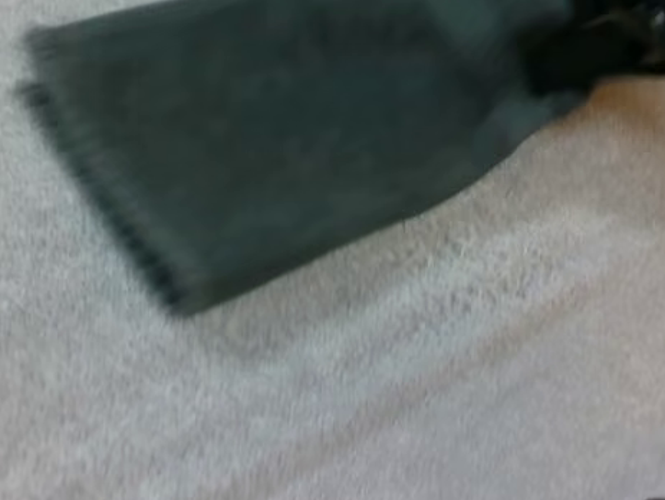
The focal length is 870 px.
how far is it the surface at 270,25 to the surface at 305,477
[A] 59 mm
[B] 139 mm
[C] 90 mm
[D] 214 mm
D
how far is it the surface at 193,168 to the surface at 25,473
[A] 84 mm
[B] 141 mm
B
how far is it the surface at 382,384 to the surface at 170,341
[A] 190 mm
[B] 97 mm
B
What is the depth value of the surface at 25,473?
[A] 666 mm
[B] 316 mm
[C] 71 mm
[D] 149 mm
B
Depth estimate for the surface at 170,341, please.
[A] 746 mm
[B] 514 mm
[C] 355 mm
C
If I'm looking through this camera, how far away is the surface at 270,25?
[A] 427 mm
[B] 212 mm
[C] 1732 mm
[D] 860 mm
A
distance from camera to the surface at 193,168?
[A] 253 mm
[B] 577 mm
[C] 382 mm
C
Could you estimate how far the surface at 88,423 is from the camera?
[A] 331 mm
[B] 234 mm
A
